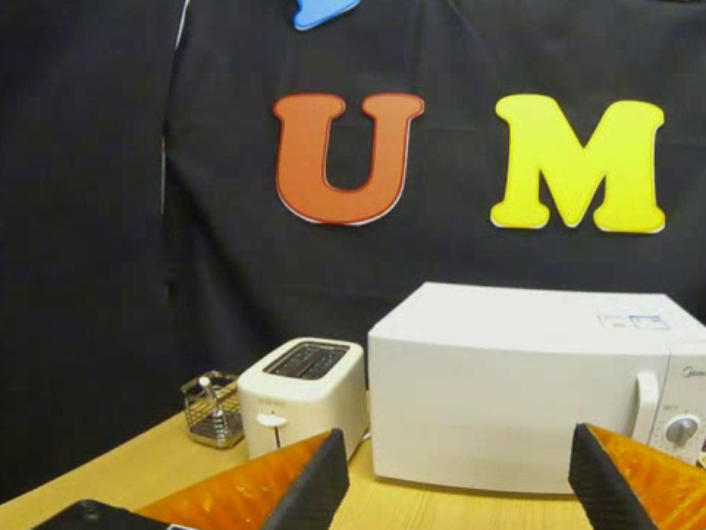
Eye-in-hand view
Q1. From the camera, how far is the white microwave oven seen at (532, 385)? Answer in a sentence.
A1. Measured from the camera, the white microwave oven seen at (532, 385) is 43.4cm away.

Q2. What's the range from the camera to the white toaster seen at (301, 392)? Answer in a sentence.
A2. Measured from the camera, the white toaster seen at (301, 392) is 50.1cm away.

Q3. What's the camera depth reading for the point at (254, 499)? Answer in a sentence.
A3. The point at (254, 499) is at a depth of 10.7cm.

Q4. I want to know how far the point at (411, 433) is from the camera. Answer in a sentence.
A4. The point at (411, 433) has a depth from the camera of 49.4cm.

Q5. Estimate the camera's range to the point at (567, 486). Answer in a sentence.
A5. Along the camera's viewing axis, the point at (567, 486) is 44.9cm out.

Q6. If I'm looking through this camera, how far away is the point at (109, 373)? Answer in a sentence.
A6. The point at (109, 373) sits 82.2cm from the camera.

